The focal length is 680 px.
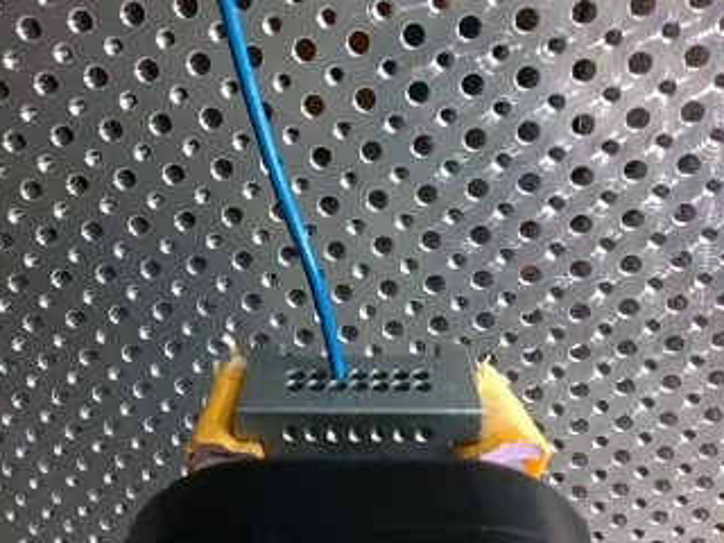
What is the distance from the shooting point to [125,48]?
0.836 feet

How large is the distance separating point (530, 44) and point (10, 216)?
0.219 metres

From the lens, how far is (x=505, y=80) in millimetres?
257

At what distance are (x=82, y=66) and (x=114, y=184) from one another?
4.6 cm

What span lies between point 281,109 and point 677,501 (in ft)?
0.882

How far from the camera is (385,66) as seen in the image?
10.23 inches

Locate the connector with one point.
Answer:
(360, 392)

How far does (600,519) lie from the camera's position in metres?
0.343

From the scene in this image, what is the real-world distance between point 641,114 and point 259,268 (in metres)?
0.163

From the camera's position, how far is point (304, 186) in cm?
27.9

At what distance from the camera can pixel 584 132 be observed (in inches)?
10.48

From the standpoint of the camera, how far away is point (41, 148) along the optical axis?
27.1 cm

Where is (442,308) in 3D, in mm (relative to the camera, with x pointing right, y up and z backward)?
(35, -16, -296)

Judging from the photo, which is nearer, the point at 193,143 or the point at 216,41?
the point at 216,41

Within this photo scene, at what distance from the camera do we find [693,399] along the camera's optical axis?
31.6 centimetres

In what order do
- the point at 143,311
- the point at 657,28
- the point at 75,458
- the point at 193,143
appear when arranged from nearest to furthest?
the point at 657,28 → the point at 193,143 → the point at 143,311 → the point at 75,458

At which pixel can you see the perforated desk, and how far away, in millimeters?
(600,227), 279 millimeters

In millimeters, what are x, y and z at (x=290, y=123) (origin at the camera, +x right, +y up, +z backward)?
(-28, 57, -265)

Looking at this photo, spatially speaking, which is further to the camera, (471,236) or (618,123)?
(471,236)
